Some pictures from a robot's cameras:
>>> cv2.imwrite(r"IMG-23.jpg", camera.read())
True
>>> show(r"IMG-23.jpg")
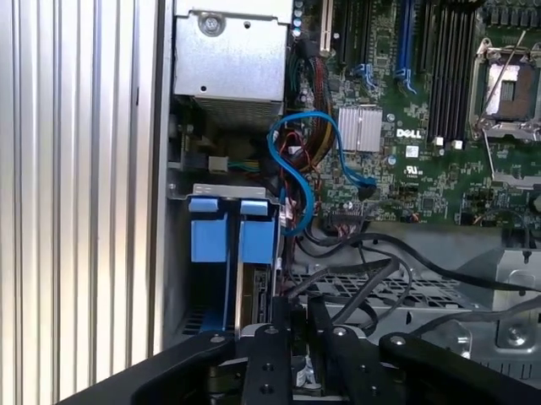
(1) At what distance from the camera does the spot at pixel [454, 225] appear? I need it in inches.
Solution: Roughly 14.6 inches from the viewpoint.
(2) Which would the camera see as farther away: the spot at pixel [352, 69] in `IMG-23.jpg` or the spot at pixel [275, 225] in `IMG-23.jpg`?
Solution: The spot at pixel [352, 69] in `IMG-23.jpg` is further away.
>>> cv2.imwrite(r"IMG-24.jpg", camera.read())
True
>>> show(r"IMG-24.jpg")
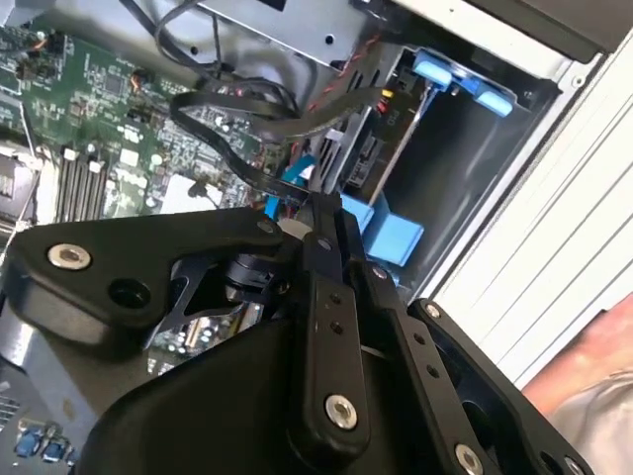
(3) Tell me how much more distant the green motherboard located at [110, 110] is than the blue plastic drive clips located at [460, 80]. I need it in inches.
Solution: Close to 5.0 inches.
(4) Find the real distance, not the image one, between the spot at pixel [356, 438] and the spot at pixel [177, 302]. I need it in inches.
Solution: 2.1 inches or so.
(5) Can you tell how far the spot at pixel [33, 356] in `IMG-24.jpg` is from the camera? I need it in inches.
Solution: Around 2.6 inches.
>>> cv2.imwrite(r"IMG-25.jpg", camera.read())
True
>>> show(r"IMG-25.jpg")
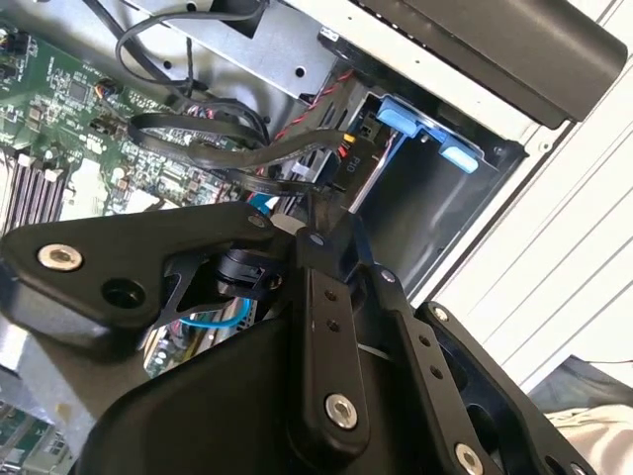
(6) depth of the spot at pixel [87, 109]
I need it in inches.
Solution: Roughly 11.6 inches.
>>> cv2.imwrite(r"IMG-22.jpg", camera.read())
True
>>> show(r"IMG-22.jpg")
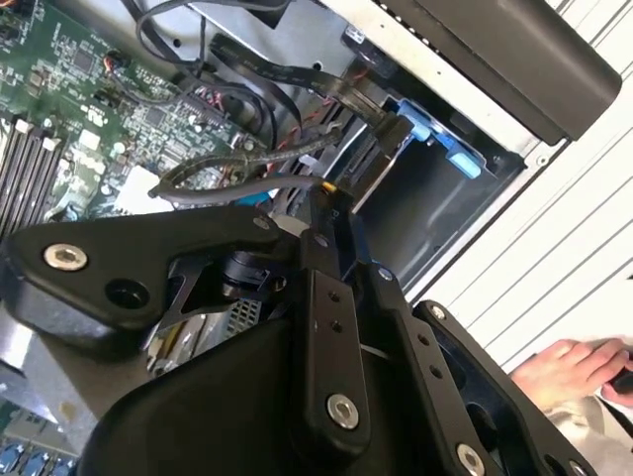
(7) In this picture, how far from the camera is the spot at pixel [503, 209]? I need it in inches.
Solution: Roughly 7.2 inches.
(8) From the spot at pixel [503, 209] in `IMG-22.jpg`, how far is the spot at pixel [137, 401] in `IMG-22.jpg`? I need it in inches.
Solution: About 6.8 inches apart.
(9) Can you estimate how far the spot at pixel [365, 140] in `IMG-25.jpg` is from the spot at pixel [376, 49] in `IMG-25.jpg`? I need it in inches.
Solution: That's roughly 1.4 inches.
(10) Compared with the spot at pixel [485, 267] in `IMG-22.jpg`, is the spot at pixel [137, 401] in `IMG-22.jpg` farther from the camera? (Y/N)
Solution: N
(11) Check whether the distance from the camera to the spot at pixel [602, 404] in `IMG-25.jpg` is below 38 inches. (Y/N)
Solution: Y
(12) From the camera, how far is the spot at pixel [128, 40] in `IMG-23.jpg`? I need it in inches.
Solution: It's about 13.4 inches away.
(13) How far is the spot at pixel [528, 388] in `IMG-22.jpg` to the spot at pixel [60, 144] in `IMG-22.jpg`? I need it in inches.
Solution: I get 27.6 inches.
